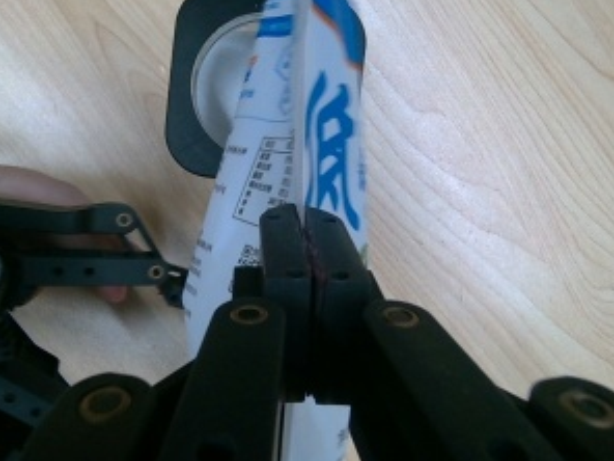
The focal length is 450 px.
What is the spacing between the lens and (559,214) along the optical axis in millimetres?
284

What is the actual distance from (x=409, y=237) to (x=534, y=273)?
8.0 centimetres

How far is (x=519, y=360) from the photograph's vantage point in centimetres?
28.9

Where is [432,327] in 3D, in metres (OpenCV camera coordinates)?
(0.019, 0.015, 0.073)

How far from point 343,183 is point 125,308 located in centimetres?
17.3

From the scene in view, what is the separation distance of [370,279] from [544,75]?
0.249m

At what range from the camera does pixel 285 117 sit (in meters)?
0.133

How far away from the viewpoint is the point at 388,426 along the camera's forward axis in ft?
0.220

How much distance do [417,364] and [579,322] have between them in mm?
276

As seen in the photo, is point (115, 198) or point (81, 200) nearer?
point (81, 200)

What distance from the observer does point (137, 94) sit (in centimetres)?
24.1

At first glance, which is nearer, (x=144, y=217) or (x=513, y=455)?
(x=513, y=455)

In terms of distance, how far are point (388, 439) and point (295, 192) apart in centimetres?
7.2

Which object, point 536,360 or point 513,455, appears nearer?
point 513,455

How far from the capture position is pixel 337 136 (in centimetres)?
13.1

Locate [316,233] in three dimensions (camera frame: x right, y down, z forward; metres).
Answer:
(0.002, 0.001, 0.097)

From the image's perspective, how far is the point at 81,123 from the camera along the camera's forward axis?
9.37 inches

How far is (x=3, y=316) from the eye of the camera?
14.5 cm

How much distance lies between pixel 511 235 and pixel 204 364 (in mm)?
259

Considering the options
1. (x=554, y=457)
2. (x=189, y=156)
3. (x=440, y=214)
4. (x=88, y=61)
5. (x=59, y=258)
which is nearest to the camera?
(x=554, y=457)

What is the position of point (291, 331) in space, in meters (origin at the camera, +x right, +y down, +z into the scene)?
(-0.003, 0.018, 0.081)

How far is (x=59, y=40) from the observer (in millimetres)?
232

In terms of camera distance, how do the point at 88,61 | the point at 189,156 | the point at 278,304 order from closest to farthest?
the point at 278,304 < the point at 189,156 < the point at 88,61
